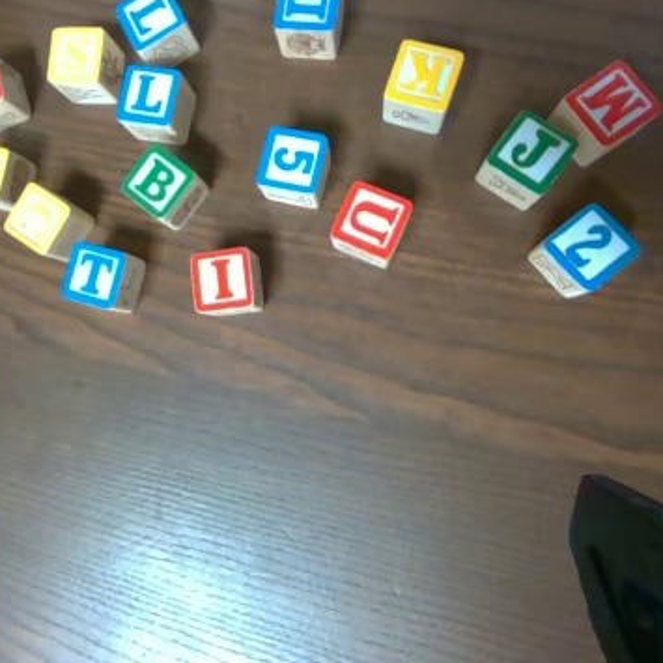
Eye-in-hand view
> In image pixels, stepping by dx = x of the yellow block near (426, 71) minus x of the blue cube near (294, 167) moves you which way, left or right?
Right.
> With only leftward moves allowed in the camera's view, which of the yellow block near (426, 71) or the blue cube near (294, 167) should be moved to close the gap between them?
The yellow block.
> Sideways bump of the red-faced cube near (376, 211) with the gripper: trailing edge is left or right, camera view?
Left.
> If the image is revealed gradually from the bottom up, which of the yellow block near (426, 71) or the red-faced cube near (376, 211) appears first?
The red-faced cube.
